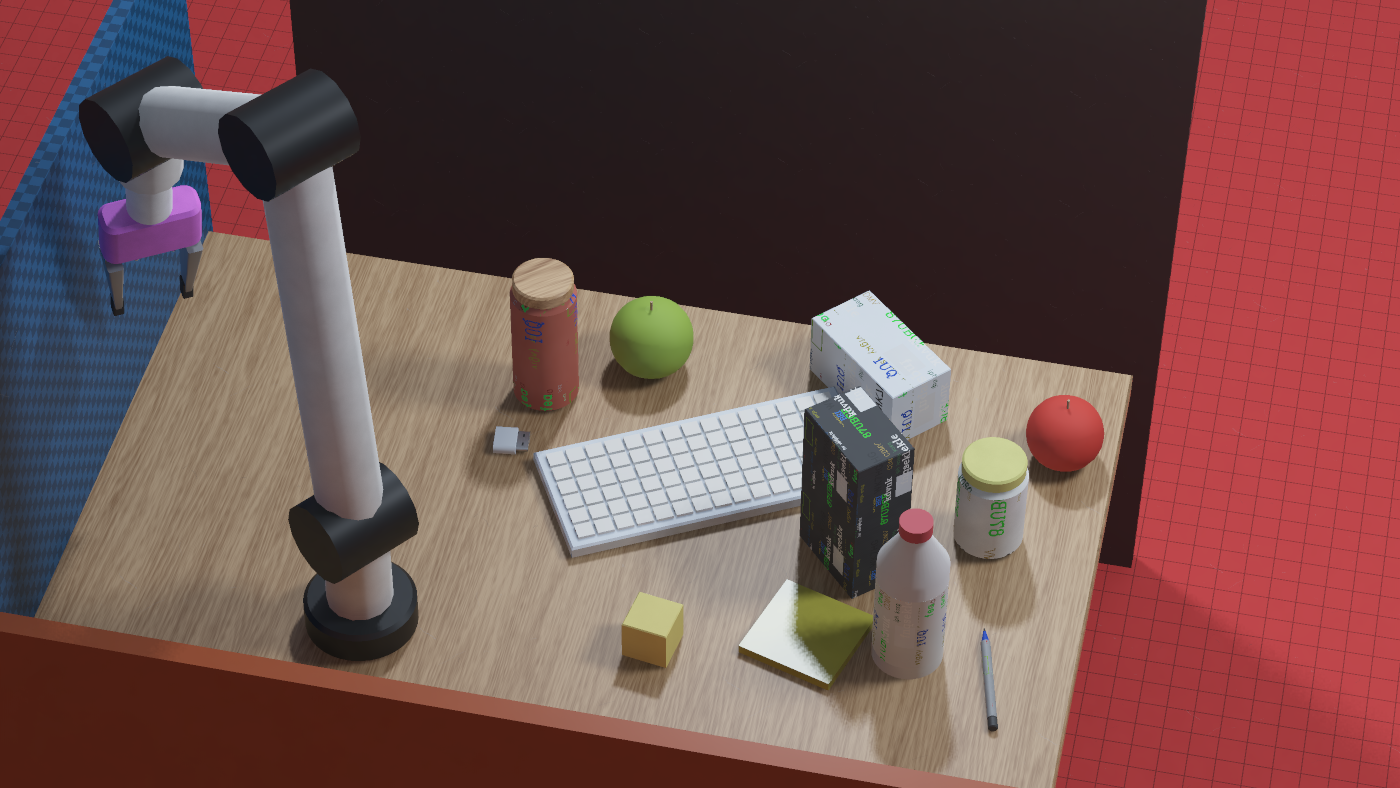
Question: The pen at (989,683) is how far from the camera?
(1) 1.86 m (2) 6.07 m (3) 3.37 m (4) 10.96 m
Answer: 3

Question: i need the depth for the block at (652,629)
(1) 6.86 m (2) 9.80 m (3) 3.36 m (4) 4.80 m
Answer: 3

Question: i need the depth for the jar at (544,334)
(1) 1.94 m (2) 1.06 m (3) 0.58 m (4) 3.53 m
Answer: 4

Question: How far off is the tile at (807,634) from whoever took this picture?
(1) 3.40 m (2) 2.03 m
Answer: 1

